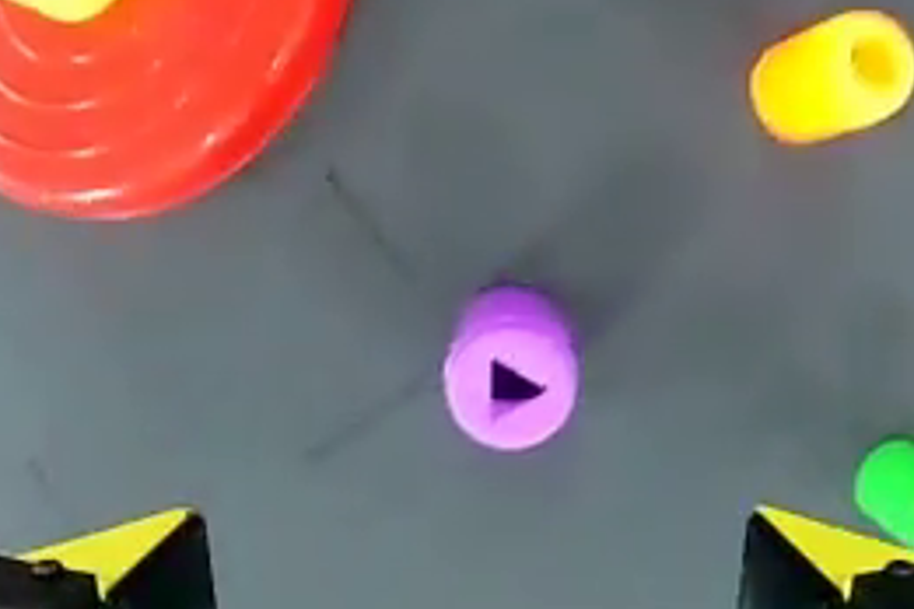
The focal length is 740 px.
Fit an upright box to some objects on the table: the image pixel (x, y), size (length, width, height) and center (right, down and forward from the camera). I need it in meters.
1. purple cylinder: [509, 372]; [0.034, 0.030, 0.052]; [0.015, 0.014, 0.197] m

